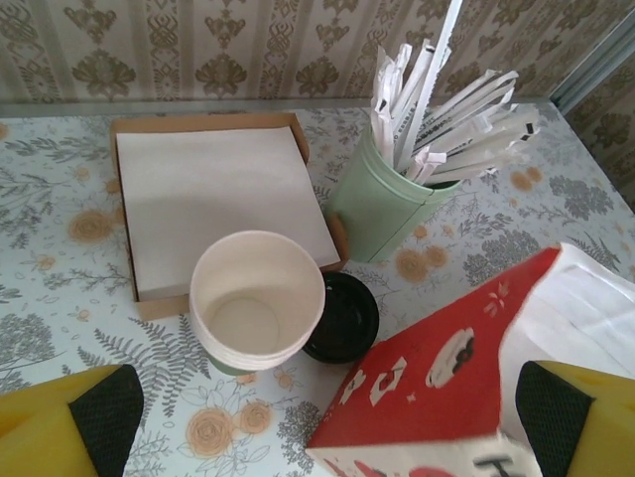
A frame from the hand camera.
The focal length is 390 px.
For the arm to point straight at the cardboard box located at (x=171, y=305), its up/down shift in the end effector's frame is 0.136 m down.
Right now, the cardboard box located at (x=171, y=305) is 0.293 m from the gripper tips.
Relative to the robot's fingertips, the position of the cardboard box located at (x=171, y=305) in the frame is higher.
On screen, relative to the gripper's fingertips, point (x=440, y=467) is lower.
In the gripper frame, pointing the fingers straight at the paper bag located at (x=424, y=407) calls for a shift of 0.052 m right and 0.096 m down.
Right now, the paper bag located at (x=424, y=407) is 0.132 m from the gripper tips.
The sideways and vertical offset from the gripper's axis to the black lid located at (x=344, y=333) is 0.022 m right and 0.191 m down.
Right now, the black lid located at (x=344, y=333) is 0.314 m from the gripper tips.
